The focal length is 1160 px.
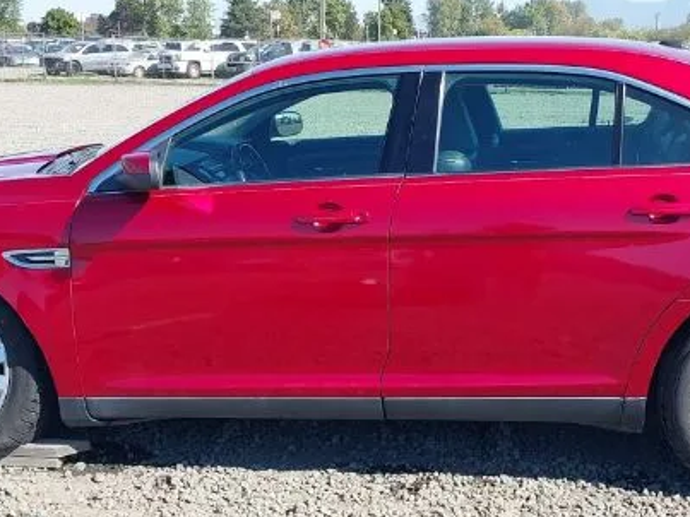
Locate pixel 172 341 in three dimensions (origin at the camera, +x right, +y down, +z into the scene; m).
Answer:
(-0.65, 0.31, 4.49)

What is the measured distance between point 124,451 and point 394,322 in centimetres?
144

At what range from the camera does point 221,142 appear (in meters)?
4.67

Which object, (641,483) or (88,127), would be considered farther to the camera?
(88,127)

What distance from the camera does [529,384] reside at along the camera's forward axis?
14.0ft

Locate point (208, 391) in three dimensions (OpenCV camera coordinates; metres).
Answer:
(-0.52, 0.51, 4.52)

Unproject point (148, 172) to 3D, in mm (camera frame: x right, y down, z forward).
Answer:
(-730, -324, 4378)

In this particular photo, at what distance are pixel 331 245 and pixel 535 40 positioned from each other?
123 centimetres

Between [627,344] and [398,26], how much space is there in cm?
6876

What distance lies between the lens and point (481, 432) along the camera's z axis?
5.06m

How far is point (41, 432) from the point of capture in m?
4.93

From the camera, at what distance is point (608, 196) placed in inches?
161

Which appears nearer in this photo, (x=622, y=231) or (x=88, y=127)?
(x=622, y=231)

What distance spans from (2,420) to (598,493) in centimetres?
235

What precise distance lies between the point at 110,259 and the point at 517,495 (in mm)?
1780

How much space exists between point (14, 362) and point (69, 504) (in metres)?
0.62

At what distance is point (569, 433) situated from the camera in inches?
196

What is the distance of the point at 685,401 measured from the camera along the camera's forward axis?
4137mm

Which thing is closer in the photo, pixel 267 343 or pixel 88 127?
pixel 267 343

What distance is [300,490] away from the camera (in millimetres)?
4505

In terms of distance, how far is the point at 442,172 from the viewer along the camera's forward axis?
431cm
